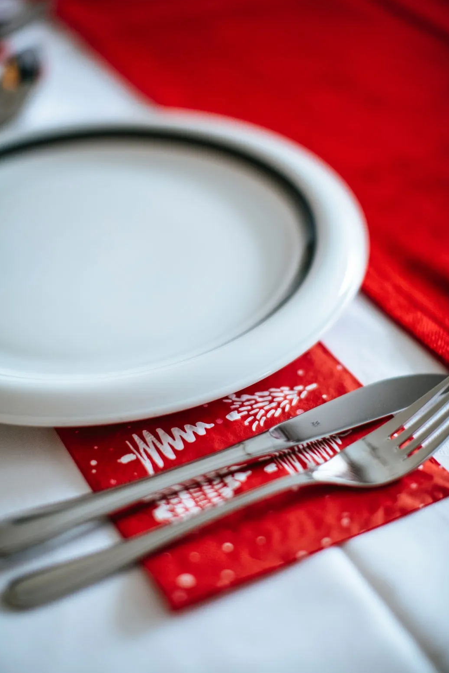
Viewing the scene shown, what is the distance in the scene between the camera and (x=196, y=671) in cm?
27

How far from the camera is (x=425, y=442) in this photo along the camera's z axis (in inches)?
13.7

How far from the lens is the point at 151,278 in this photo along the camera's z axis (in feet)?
1.45

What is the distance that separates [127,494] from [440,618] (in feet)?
0.56

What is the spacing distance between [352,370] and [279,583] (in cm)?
17

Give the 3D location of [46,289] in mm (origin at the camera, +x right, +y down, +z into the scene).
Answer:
(-133, -35, 433)

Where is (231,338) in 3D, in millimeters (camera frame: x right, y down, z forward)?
(5, 1, 381)

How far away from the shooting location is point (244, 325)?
15.5 inches

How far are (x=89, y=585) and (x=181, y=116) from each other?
0.48 m

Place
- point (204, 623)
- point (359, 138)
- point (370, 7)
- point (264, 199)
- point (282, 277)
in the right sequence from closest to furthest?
point (204, 623), point (282, 277), point (264, 199), point (359, 138), point (370, 7)

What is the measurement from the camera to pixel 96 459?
0.36m

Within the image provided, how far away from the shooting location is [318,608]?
0.29 meters

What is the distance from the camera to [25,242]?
0.48 m

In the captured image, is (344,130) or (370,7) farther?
(370,7)

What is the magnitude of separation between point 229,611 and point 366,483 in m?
0.10

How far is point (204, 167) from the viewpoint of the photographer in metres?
0.55

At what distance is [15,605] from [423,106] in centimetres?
68

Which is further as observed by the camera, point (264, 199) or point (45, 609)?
point (264, 199)

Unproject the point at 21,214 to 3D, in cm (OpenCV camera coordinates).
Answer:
(-18, -11, 50)

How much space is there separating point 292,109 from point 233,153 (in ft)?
0.68

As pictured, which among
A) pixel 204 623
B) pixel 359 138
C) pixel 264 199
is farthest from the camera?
pixel 359 138

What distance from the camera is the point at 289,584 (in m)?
0.30

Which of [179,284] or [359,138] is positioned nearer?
[179,284]
